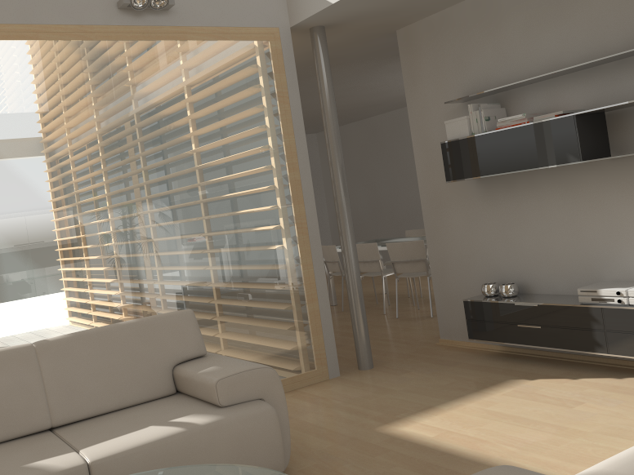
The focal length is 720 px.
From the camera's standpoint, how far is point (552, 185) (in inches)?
199

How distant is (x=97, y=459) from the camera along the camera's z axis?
305 cm

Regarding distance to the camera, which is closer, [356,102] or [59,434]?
[59,434]

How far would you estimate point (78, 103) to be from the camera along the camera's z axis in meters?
4.59

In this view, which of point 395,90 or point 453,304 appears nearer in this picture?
point 453,304

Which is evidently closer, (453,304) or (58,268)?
(58,268)

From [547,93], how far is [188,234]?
2649 millimetres

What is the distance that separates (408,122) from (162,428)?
9.22 metres

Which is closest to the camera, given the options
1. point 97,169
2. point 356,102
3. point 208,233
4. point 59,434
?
point 59,434

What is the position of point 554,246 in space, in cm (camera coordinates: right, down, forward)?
(166, 6, 512)

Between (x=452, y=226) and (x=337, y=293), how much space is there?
15.9ft

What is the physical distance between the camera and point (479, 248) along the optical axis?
18.7 feet

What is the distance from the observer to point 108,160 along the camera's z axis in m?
4.68

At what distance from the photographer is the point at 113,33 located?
15.5ft

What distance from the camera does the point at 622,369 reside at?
4745 millimetres

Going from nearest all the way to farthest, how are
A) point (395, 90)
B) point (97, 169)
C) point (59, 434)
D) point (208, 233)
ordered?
point (59, 434), point (97, 169), point (208, 233), point (395, 90)

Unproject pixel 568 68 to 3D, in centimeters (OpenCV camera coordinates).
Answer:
(158, -107, 457)

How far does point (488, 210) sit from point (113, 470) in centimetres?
352

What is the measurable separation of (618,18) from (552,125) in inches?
29.5

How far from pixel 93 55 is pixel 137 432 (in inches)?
101

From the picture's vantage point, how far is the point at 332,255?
887 centimetres

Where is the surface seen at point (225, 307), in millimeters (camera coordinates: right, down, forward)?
(-646, 489, 5100)

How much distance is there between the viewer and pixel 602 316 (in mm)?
4534
